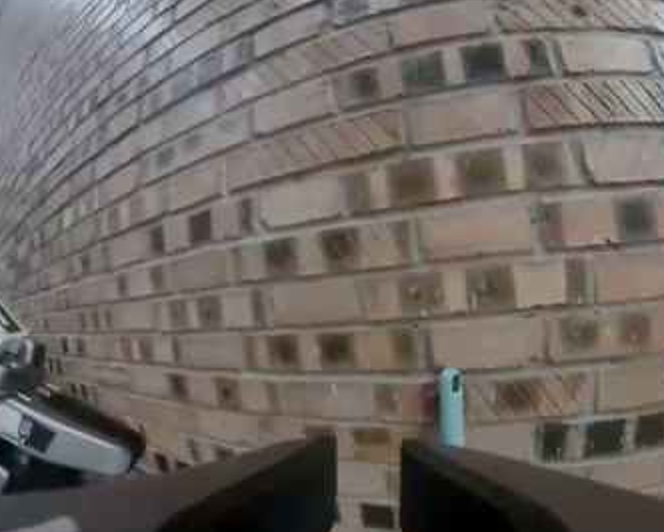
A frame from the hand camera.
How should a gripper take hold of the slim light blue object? Grip it gently by its sides.
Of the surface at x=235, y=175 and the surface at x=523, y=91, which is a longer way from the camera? The surface at x=235, y=175 is the farther one.
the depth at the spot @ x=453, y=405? Roughly 27.6 centimetres.
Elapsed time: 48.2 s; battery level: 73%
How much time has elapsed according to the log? The elapsed time is 48.2 s.
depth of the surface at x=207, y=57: Close to 42.9 centimetres.
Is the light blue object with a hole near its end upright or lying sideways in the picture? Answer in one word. Upright
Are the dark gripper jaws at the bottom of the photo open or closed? The gripper is open, with a gap between its jaws.
